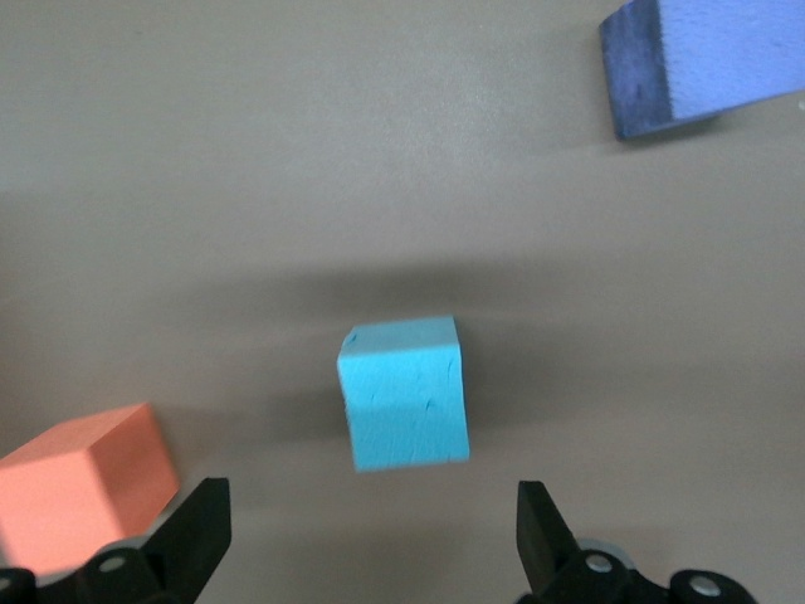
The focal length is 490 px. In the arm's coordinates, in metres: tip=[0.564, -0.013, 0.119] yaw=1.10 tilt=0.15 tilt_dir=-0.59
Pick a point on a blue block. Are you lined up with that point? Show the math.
Blue block: pixel (400, 365)
Going straight down, the gripper lands at: (387, 403)
Error right in the image ~ 0.006 m
Error up in the image ~ 0.019 m
Image right, in the arm's axes = (cos(yaw), sin(yaw)) = (cos(1.10), sin(1.10)) = (0.454, 0.891)
Image up, in the arm's axes = (-sin(yaw), cos(yaw)) = (-0.891, 0.454)
Move = error right * image right + error up * image up = 0.006 * (0.454, 0.891) + 0.019 * (-0.891, 0.454) = (-0.014, 0.014) m
Goal = tip + move = (0.564, -0.013) + (-0.014, 0.014) = (0.550, 0.001) m
Distance to move = sqrt((-0.014)**2 + 0.014**2) = 0.01980 m
Lined up (within 0.02 m)? 0.01980 < 0.02, so yes
